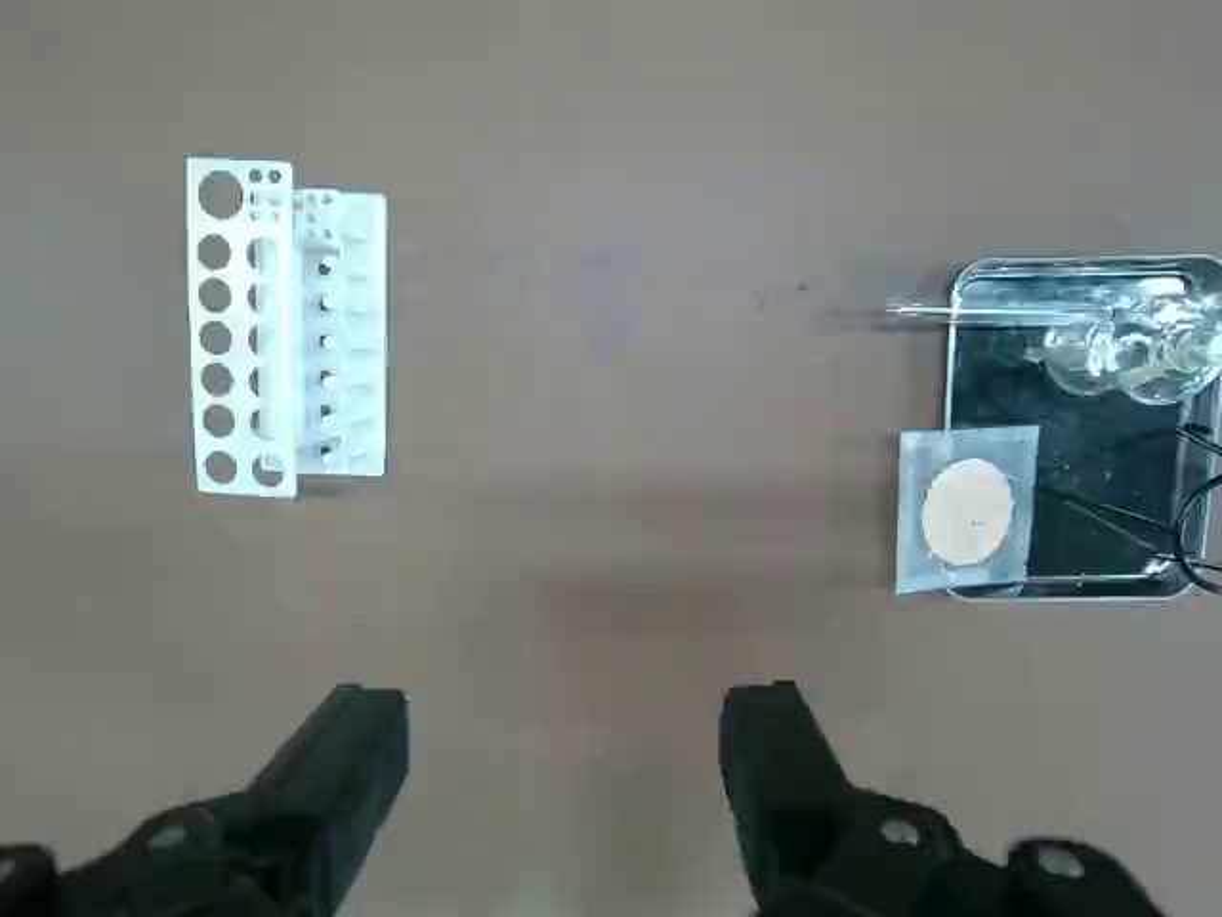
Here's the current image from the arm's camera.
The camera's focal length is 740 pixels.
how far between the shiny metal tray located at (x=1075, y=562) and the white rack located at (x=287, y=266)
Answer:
632 millimetres
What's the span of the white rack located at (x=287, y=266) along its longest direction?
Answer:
221 millimetres
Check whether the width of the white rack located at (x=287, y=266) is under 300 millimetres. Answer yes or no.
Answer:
Yes
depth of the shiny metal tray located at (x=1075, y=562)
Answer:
590 millimetres
